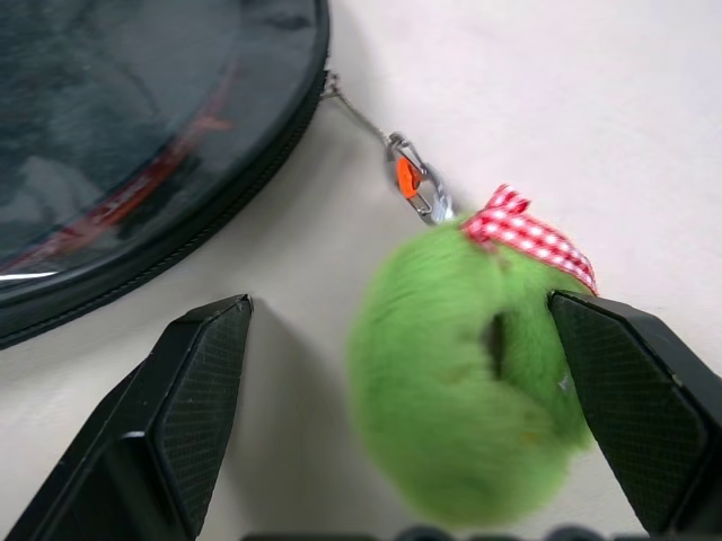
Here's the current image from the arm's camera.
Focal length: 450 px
<question>Which sits in front relative to the camera, pixel (315, 43) or pixel (284, 436)? Answer in a sentence.</question>
<answer>Pixel (284, 436) sits closer.</answer>
<question>Camera distance of pixel (348, 445)? I need it in centimetres. Tell me briefly.</question>
<answer>9.5 cm or so.</answer>
<question>How far into the scene is the green fluffy tag near (463, 373), counting from the camera? I need it in centimetres. Answer in a sentence.</question>
<answer>The depth is 8.8 cm.</answer>
<question>distance from camera to pixel (531, 325)? I need it in centimetres. Tell me briefly.</question>
<answer>About 9.5 cm.</answer>
<question>How far does the camera sit from pixel (144, 334)? I need it in centimetres. Answer in a sentence.</question>
<answer>I'd say 9.8 cm.</answer>
<question>At what distance from the camera does pixel (149, 247) appear? I need it in centimetres. Answer in a sentence.</question>
<answer>I'd say 9.3 cm.</answer>
<question>What is the direct line distance between the green fluffy tag near (463, 373) and pixel (315, 43)? I need it in centimetres. Answer in a sentence.</question>
<answer>I get 9.4 cm.</answer>
